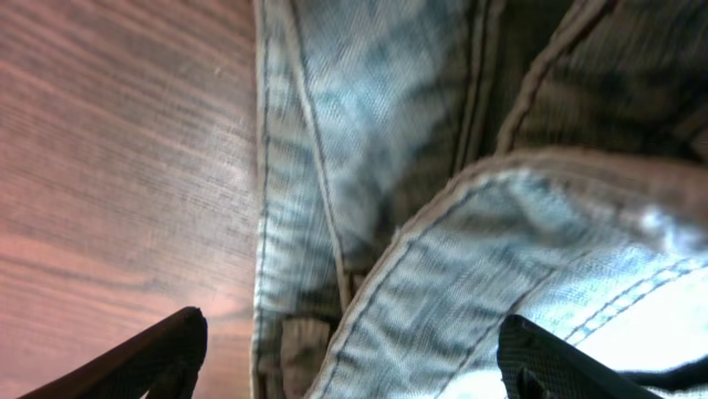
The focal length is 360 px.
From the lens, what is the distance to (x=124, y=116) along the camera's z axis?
101 mm

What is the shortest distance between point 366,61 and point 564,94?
51mm

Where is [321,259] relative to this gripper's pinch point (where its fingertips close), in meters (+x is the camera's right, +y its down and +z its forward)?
(-0.011, -0.013, 0.032)

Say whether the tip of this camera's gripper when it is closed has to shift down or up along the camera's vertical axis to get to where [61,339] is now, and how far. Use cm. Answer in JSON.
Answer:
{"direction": "down", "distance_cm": 3.1}

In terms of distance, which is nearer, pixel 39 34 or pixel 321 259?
pixel 39 34

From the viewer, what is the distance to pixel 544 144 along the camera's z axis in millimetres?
98

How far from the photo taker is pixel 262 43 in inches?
3.51

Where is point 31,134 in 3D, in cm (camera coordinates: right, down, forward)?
(-9.4, -1.9, 10.4)

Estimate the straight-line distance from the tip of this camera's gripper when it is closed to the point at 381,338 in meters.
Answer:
0.030

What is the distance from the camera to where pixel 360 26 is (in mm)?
85

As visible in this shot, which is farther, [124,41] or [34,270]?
[34,270]

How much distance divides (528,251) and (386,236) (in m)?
0.043

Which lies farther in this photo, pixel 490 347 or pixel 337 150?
pixel 490 347

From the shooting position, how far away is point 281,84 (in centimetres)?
9.4

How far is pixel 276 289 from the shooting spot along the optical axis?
0.452 feet

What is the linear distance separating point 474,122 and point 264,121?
5.8cm

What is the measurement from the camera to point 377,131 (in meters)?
0.101

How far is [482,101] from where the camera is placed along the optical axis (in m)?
0.095

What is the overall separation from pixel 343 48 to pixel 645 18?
70 mm

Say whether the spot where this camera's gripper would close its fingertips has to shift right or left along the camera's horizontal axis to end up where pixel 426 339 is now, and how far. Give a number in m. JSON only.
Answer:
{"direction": "right", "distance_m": 0.026}

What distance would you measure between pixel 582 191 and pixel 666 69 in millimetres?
35

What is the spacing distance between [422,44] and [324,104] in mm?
29

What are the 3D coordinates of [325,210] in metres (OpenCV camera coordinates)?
(-0.009, 0.003, 0.115)

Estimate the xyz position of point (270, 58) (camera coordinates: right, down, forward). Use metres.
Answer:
(-0.021, -0.036, 0.091)

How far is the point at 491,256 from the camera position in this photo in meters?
0.106
